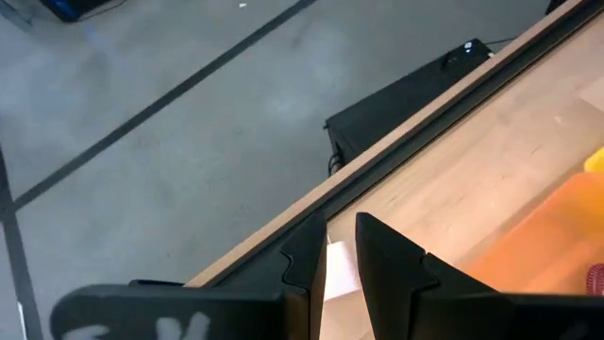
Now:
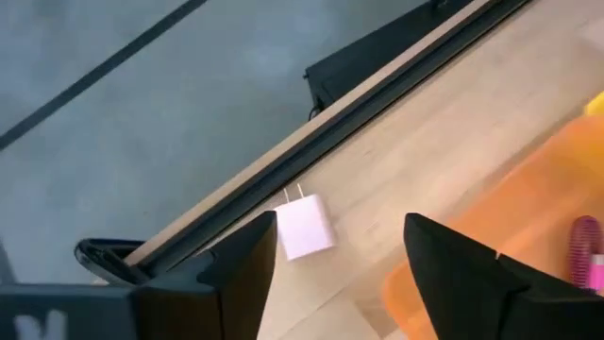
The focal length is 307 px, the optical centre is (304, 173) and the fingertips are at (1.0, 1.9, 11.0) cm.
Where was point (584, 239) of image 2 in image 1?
[601, 285]
